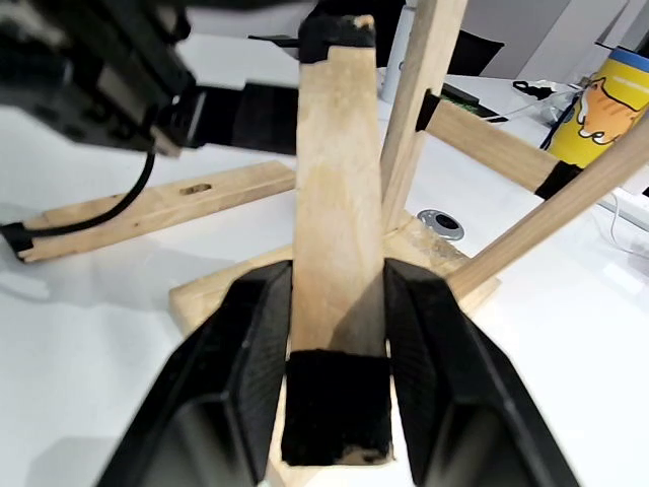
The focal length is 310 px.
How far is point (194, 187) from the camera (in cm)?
28.9
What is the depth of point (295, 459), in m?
0.080
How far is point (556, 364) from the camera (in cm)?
25.6
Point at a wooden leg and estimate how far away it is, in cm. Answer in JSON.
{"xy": [625, 157], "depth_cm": 16.3}
